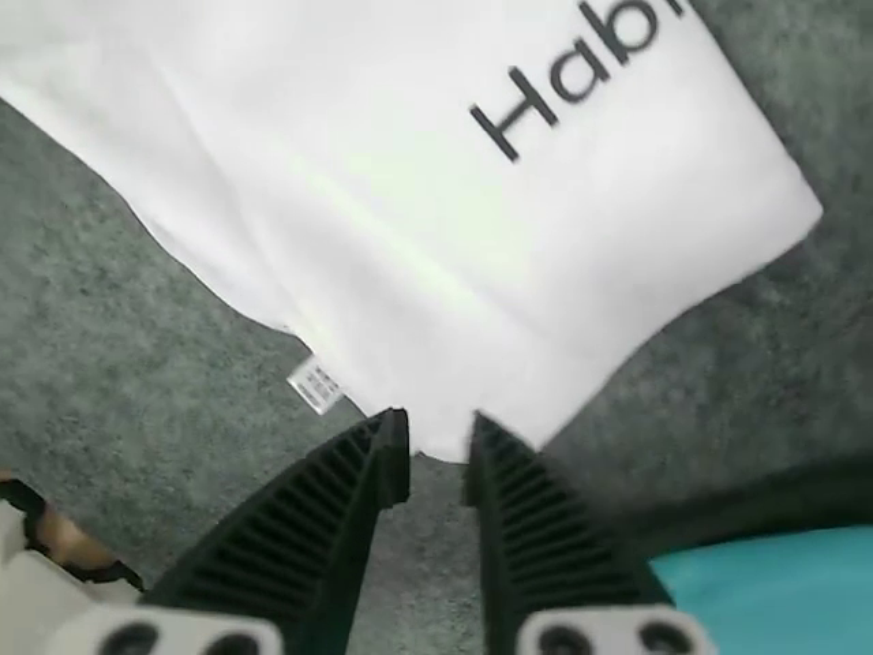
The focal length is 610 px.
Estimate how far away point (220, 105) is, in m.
0.17
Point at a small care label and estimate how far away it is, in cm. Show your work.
Pixel: (317, 386)
Edge pixels: (299, 366), (332, 406)
Apparent size = √((332 - 299)² + (406 - 366)²) = 52 px
Physical size ≈ 1.9 cm
Distance = focal length × physical size / apparent size = 610 × 1.9 / 52 = 22.3 cm
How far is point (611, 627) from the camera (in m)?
0.07
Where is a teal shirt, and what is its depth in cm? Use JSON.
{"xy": [778, 588], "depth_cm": 20.2}
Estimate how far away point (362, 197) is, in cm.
18.1
